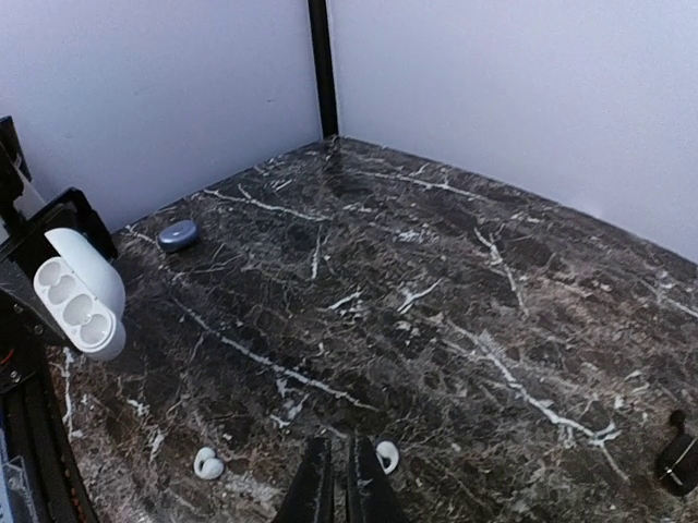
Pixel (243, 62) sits 0.673m from the camera.
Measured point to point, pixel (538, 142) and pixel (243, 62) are 0.581m apart.
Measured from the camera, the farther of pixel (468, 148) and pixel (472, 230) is pixel (468, 148).
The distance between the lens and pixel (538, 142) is 0.539m.
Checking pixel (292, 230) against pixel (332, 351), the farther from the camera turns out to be pixel (292, 230).
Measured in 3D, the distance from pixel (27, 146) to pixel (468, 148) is 0.778m.
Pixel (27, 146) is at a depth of 0.444m.
